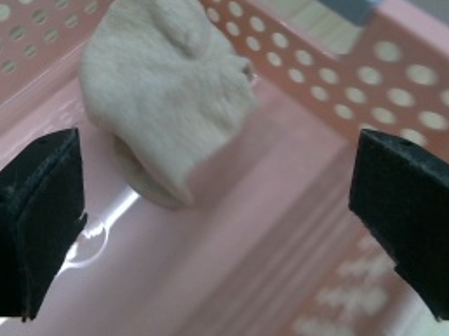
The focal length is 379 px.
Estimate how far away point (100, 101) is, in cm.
17.1
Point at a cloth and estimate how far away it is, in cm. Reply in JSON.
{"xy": [164, 82], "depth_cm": 16.7}
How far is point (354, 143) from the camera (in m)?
0.20
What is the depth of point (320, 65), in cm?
17.9
